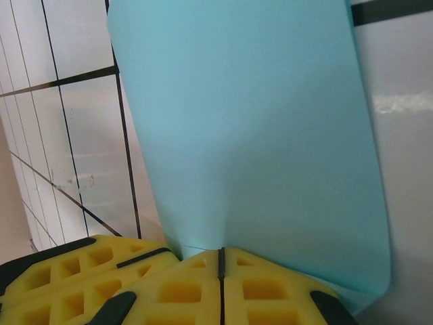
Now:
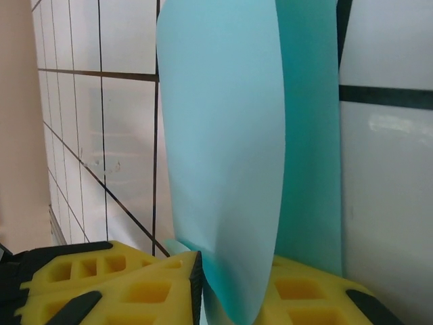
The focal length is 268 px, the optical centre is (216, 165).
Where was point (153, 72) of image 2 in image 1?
[112, 64]
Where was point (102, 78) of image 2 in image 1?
[60, 87]
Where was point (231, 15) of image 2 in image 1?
out of view
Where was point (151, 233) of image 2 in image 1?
hidden
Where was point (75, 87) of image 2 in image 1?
[35, 105]
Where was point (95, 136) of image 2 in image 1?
[63, 153]
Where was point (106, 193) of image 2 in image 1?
[84, 213]
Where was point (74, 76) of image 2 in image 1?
[31, 93]
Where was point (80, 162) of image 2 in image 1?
[53, 186]
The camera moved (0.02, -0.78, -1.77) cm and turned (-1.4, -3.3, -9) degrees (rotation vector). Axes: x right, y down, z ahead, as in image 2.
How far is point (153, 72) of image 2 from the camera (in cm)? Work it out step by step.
Same point in image 1: (112, 64)
Lens distortion: small
Without the rotation = (112, 64) rotated by (1.4, 3.3, 9) degrees = (146, 45)
Parallax in y = 45 - 72 = -27 px
Pixels from centre = 45 - 165 = -120 px
Depth = (focal length * move down - pixels from centre * move ahead) / parallax = (268 * (-0.78) - (-120) * (-1.77)) / (-27) = (-209.04 - 212.4) / (-27) = -421.44 / (-27) = 15.6 cm
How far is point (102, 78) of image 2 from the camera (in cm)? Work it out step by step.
Same point in image 1: (60, 87)
Lens distortion: small
Without the rotation = (60, 87) rotated by (1.4, 3.3, 9) degrees = (93, 60)
Parallax in y = 60 - 78 = -18 px
Pixels from centre = 60 - 165 = -105 px
Depth = (focal length * move down - pixels from centre * move ahead) / parallax = (268 * (-0.78) - (-105) * (-1.77)) / (-18) = (-209.04 - 185.85) / (-18) = -394.89 / (-18) = 21.9 cm
